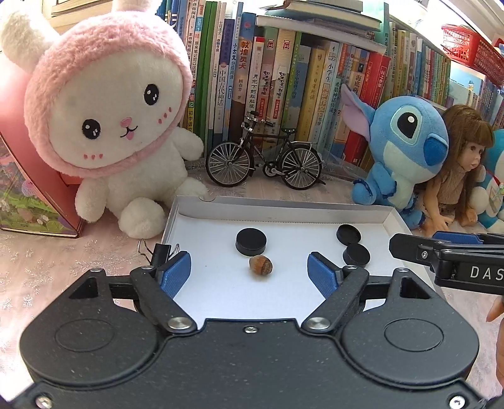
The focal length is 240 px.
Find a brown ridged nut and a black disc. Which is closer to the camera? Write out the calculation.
Brown ridged nut: at (261, 266), depth ~ 22.2 cm
Black disc: at (251, 240), depth ~ 25.2 cm
Comparison: 22.2 < 25.2
Closer: brown ridged nut
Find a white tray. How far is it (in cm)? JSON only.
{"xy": [221, 287], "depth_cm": 21.3}
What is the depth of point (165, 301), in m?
0.070
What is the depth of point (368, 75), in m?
0.302
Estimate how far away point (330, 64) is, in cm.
30.5
